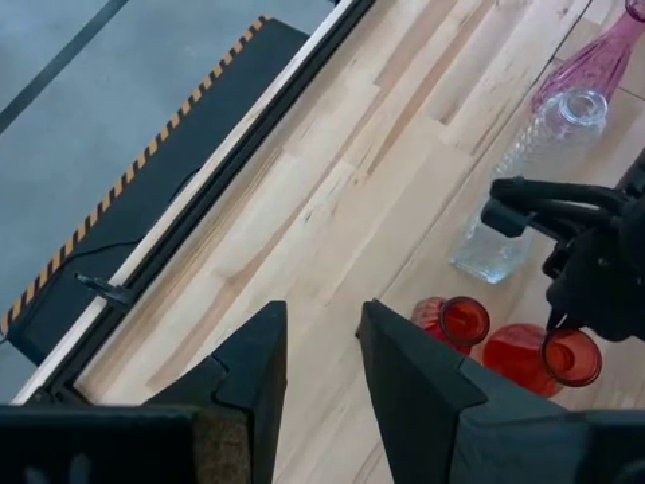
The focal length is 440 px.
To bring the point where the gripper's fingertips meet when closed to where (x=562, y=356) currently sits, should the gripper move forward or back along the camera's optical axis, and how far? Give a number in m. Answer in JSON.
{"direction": "forward", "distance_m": 0.224}

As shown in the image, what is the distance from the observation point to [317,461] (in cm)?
44.0

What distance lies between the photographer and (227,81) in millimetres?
1627

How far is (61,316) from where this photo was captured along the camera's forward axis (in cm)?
132.8

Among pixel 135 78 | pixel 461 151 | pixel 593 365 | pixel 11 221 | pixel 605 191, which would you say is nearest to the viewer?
pixel 605 191

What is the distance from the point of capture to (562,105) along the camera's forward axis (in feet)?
1.209

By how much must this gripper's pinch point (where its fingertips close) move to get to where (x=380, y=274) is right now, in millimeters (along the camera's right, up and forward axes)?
(63, -18, 392)

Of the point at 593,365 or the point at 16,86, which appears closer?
the point at 593,365

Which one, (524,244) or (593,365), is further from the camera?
(524,244)

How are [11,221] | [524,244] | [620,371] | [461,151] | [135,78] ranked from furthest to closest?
[135,78] > [11,221] > [461,151] > [620,371] > [524,244]

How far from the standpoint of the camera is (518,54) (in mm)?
596

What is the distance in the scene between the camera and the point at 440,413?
6.6cm

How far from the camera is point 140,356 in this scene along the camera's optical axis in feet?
1.556

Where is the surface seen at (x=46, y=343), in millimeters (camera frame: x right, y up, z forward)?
(-873, -321, 1302)

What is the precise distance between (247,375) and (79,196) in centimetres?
167.3

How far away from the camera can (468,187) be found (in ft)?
1.755

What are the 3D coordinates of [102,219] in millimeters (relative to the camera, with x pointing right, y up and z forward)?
(-762, 77, 1451)

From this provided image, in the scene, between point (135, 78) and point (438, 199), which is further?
point (135, 78)

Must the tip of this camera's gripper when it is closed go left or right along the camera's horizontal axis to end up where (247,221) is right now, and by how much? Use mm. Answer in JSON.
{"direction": "left", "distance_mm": 93}

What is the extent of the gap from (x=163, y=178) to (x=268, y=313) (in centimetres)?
152.9

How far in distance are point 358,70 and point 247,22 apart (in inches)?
53.23

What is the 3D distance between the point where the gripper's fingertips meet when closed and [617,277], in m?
0.208

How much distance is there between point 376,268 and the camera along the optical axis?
504 mm

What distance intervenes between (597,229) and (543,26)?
1.501 ft

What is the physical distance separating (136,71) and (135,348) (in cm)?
151.5

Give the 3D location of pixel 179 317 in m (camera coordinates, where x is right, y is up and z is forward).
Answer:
(-0.165, -0.087, 0.488)

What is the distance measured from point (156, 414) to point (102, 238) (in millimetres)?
1576
